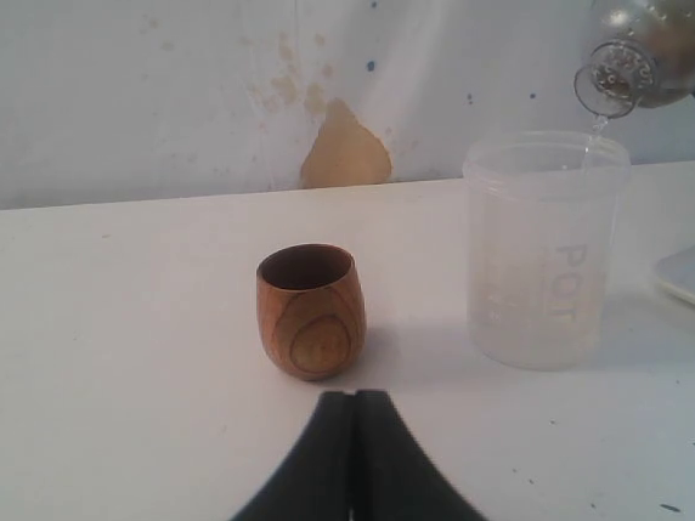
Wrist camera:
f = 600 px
Hey, how wide's the wooden cup near (309, 290)?
=> 6.9cm
What's the depth to the wooden cup near (309, 290)?
=> 36.9cm
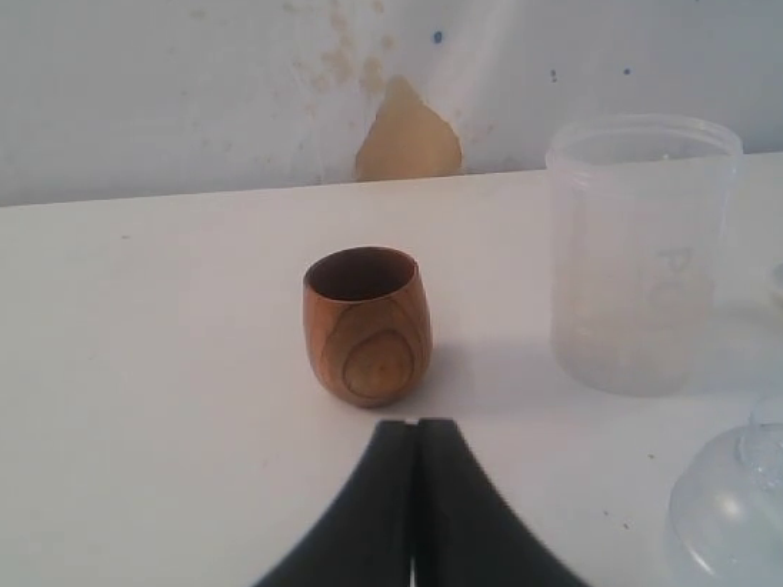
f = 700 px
What's the depth to the wooden cup near (373, 317)?
=> 37.7cm
